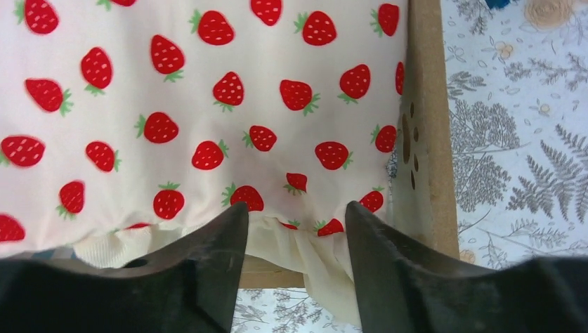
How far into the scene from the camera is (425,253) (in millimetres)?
81

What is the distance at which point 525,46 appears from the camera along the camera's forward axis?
28.2 cm

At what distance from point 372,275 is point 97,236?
5.80 inches

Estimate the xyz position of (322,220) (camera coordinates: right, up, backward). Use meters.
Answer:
(0.017, -0.032, -0.180)

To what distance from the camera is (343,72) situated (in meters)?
0.151

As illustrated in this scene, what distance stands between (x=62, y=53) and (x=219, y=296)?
0.125m

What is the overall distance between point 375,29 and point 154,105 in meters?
0.113

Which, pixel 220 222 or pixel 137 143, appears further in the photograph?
pixel 137 143

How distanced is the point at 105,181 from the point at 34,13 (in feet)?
0.253

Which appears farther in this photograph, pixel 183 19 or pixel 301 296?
pixel 301 296

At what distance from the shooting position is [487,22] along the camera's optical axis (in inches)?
11.31

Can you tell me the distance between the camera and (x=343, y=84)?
0.152 metres

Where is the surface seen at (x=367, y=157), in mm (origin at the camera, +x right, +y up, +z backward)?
(40, 5, -165)

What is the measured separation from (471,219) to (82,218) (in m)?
0.312

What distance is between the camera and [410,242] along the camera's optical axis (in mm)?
91

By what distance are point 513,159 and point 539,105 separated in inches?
2.17

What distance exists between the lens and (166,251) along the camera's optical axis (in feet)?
0.285

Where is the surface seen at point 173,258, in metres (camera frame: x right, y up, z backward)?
(-0.031, -0.024, -0.078)

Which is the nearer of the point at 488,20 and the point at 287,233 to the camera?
the point at 287,233

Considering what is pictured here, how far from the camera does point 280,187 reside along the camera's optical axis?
6.69 inches

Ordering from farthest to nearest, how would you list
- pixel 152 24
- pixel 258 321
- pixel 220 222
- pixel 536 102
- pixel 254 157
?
pixel 258 321, pixel 536 102, pixel 254 157, pixel 152 24, pixel 220 222

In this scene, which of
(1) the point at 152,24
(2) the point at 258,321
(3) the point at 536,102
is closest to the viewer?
(1) the point at 152,24

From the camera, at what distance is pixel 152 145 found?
0.496 feet
